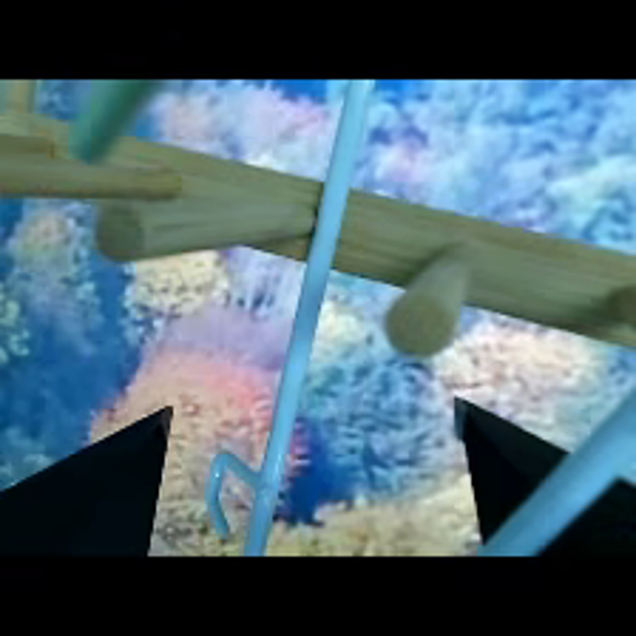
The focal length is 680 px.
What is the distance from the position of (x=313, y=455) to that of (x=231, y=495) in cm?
3.0

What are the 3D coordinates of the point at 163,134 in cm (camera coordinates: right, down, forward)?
(-3.9, -5.7, 20.0)

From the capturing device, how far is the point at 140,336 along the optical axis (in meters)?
0.211

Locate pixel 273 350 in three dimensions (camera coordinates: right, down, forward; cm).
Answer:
(-0.7, 0.6, 19.8)

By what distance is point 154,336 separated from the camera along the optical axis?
0.687 ft

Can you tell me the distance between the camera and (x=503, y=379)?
18.0cm

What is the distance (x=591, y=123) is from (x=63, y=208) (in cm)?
15.3

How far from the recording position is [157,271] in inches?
8.10

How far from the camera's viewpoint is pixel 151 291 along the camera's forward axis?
8.16 inches

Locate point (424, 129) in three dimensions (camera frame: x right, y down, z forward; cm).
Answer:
(3.3, -5.2, 17.9)

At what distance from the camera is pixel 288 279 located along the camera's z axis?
0.635ft

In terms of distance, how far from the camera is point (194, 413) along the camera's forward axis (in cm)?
20.9

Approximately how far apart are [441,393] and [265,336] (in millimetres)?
52

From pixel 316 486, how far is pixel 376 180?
9.0cm

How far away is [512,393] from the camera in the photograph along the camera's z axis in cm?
18.0

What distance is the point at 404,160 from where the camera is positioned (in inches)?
7.13

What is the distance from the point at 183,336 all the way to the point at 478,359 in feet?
0.283
